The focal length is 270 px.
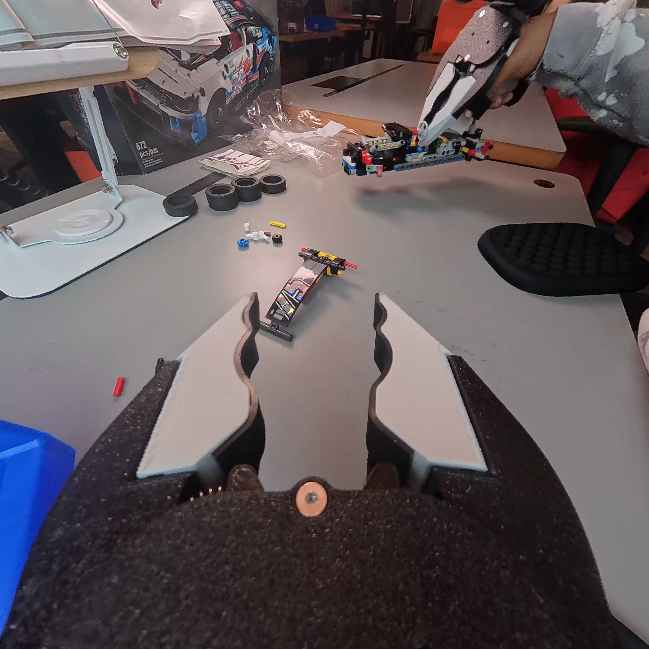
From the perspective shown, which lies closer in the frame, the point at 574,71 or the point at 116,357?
the point at 116,357

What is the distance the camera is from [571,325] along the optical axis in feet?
0.909

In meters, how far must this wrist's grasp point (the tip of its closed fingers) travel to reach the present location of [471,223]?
0.360

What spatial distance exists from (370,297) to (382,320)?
7.01 inches

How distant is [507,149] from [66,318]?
2.532 feet

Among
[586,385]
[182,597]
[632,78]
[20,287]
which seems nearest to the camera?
[182,597]

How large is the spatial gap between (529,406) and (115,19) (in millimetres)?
524

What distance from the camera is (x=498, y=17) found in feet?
1.052

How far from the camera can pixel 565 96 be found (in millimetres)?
365

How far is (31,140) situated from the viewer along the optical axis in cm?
146.8

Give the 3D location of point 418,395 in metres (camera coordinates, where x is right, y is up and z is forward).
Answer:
(0.027, -0.021, 0.079)

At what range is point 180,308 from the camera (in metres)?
0.273

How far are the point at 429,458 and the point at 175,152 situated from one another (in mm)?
627

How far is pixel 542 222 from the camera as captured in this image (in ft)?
1.355

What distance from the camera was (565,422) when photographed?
21.0 centimetres

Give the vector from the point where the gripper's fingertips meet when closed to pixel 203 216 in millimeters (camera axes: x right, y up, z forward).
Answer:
(-172, 139, 235)

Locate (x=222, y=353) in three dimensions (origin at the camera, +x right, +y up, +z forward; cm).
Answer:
(-3.5, -1.0, 9.4)

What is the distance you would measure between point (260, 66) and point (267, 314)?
60.2cm

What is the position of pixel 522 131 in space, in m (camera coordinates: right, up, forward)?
(0.443, 0.431, 0.610)

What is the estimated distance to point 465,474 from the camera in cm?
6.0

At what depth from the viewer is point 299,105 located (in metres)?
0.660

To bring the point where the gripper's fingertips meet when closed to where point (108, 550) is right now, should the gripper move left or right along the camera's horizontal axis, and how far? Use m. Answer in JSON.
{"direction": "left", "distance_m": 0.038}

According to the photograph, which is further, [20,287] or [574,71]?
[574,71]

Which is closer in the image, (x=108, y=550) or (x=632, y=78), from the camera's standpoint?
(x=108, y=550)

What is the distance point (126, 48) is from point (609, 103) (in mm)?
566

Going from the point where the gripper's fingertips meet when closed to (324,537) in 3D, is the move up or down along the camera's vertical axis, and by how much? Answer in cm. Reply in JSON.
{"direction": "down", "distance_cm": 5.1}

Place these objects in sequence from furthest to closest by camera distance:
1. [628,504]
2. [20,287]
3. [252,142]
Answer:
[252,142] → [20,287] → [628,504]
